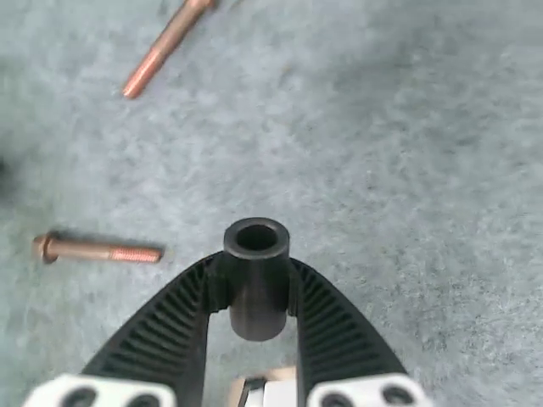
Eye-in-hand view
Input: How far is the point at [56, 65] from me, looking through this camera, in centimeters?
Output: 22.4 centimeters or so.
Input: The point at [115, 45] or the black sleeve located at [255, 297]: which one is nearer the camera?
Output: Pretty sure it's the black sleeve located at [255, 297].
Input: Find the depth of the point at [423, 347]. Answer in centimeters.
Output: Depth: 24.5 centimeters.
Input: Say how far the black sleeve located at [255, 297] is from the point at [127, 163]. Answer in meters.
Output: Roughly 0.154 meters in a straight line.
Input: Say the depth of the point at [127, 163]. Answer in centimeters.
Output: Looks like 23.3 centimeters.
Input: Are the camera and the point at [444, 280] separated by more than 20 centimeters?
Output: yes
